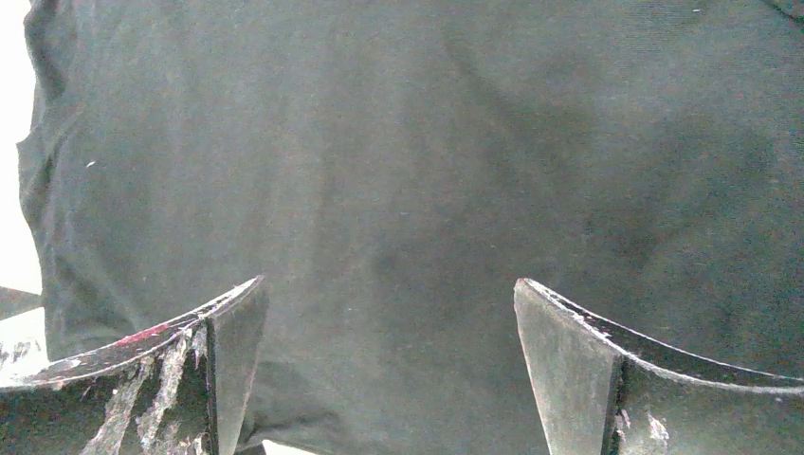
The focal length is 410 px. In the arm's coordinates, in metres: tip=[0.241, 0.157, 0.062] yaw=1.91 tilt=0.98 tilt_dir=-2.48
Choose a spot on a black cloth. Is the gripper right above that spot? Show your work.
Black cloth: pixel (403, 152)
Spot straight below the gripper: (436, 278)
Error right in the image ~ -0.016 m
Error up in the image ~ 0.061 m
Image right, in the arm's axes = (cos(yaw), sin(yaw)) = (cos(1.91), sin(1.91)) = (-0.333, 0.943)
Image up, in the arm's axes = (-sin(yaw), cos(yaw)) = (-0.943, -0.333)
Move = error right * image right + error up * image up = -0.016 * (-0.333, 0.943) + 0.061 * (-0.943, -0.333) = (-0.052, -0.035) m
Goal = tip + move = (0.241, 0.157) + (-0.052, -0.035) = (0.189, 0.122) m
Distance to move = sqrt((-0.052)**2 + (-0.035)**2) = 0.063 m
Lined up (within 0.02 m)? 0.063 >= 0.02, so no
